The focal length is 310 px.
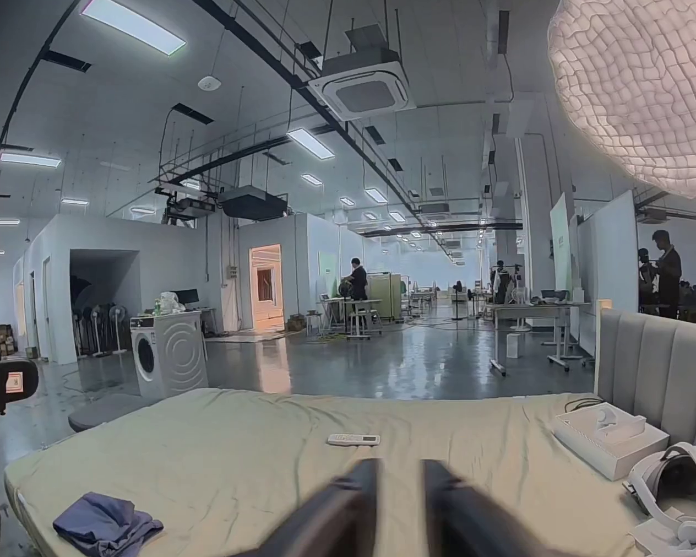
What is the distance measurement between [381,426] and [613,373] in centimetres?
85.6

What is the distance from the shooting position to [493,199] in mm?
6853

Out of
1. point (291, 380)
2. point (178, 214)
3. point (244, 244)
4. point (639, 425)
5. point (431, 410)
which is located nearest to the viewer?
point (639, 425)

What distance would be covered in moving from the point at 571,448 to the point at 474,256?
686.6 cm

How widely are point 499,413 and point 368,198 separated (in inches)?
301.83

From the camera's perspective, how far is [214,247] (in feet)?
26.063

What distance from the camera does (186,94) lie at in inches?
198.52

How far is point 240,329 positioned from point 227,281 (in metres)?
1.322

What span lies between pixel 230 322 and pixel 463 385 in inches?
265.33

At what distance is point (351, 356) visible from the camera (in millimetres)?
4600

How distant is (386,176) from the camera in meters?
7.670

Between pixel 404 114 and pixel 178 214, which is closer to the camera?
pixel 404 114

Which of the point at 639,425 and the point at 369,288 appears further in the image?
the point at 369,288

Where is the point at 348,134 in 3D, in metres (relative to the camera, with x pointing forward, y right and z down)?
(5.213, -0.061, -2.525)

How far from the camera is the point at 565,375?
2.573 meters

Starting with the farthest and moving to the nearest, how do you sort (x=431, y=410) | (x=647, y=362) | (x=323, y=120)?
(x=323, y=120) → (x=431, y=410) → (x=647, y=362)

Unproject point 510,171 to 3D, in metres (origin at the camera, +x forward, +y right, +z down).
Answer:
(6.511, 3.672, -2.676)

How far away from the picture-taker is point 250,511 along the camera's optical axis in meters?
0.526

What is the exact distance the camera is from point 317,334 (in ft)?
22.070

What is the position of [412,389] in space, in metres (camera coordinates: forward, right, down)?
(2.850, 0.616, 1.067)

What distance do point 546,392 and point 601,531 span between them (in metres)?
2.351

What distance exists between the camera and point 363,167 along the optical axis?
7.737m

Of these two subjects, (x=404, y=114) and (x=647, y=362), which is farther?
(x=404, y=114)
